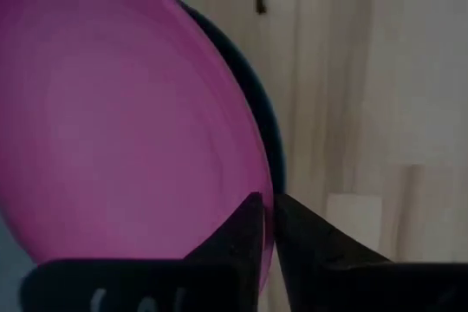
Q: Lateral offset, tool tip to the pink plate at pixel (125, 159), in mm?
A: left 74 millimeters
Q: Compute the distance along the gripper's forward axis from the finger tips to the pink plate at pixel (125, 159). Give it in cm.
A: approx. 4.0 centimeters
